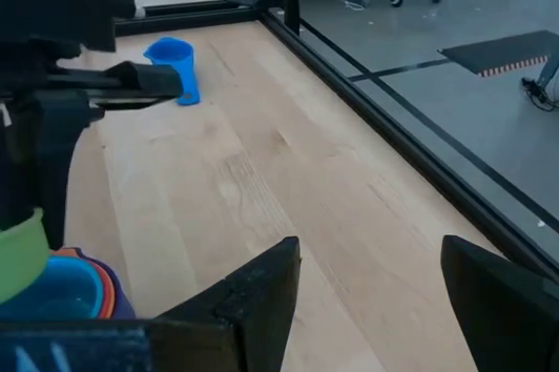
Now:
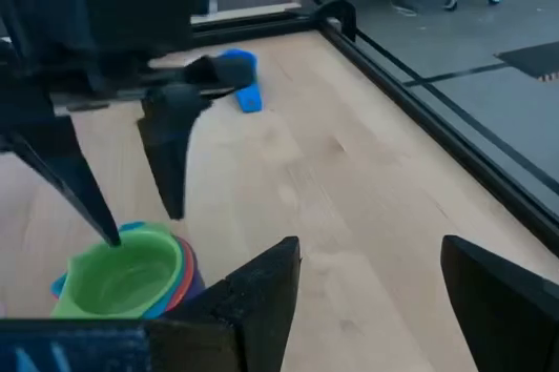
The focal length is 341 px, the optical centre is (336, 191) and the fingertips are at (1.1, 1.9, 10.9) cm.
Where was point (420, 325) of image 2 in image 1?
[367, 317]
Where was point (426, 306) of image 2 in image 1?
[372, 298]
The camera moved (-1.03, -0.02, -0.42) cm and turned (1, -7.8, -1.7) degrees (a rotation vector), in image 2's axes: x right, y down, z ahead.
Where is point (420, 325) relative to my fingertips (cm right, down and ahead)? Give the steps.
Match in image 1: (367, 317)
Lens distortion: small, but there's too little parallax to triangulate reliably
Depth by eye: about 26.1 cm
Right of the camera = (x - centre x) * depth / focal length = (420 - 336) * 26.1 / 341 = 6.4 cm
Down from the camera = (y - centre y) * depth / focal length = (325 - 191) * 26.1 / 341 = 10.3 cm
Offset = (right, down, depth) - fingertips = (6.4, 10.3, 26.1) - (1.1, 1.9, 10.9) = (5.3, 8.4, 15.2) cm
Between the fingers? no
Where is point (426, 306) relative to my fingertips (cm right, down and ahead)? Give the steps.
Match in image 1: (372, 298)
Lens distortion: small
Without the rotation = (372, 298) rotated by (-1, 7.8, 1.7) degrees = (417, 309)
Shift in x = 417 - 426 = -9 px, too small to triangulate
Depth by eye: about 27.2 cm
Right of the camera = (x - centre x) * depth / focal length = (426 - 336) * 27.2 / 341 = 7.2 cm
Down from the camera = (y - centre y) * depth / focal length = (306 - 191) * 27.2 / 341 = 9.2 cm
Offset = (right, down, depth) - fingertips = (7.2, 9.2, 27.2) - (1.1, 1.9, 10.9) = (6.1, 7.3, 16.3) cm
Between the fingers? no
